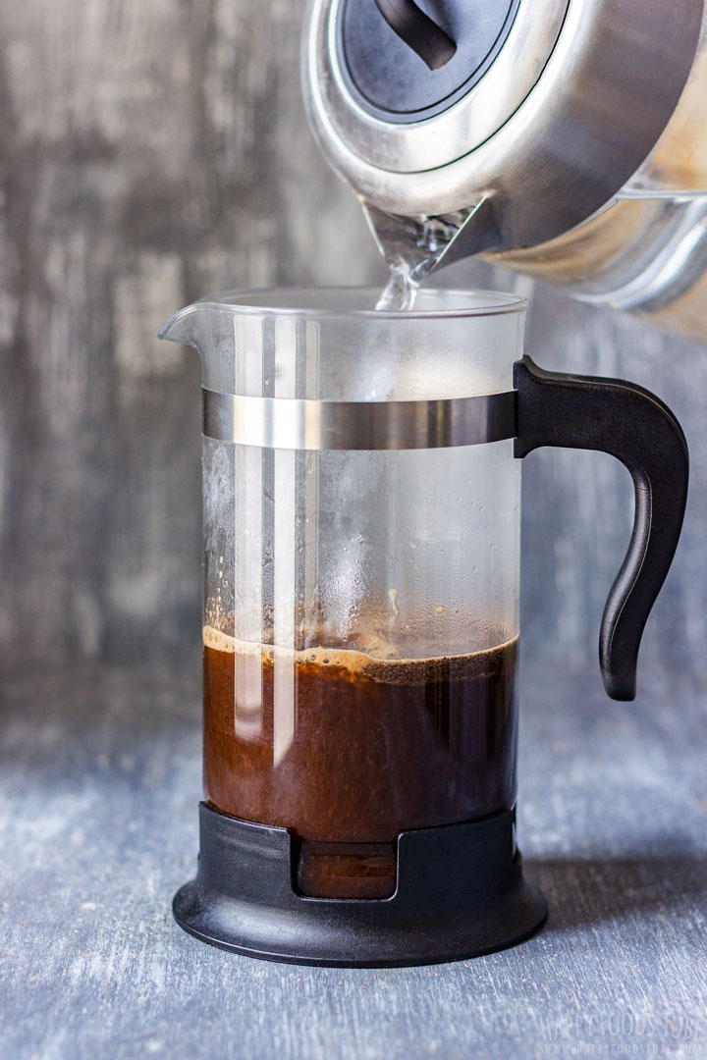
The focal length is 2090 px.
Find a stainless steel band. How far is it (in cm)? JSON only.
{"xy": [358, 422], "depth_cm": 61.5}
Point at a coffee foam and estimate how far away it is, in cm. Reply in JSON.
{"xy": [357, 658], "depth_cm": 62.6}
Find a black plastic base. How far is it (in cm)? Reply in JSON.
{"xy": [360, 932], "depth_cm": 63.0}
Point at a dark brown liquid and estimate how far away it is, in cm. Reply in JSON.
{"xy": [358, 750], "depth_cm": 62.8}
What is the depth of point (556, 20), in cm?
59.5
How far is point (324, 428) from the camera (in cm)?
61.6
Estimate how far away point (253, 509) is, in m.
0.635
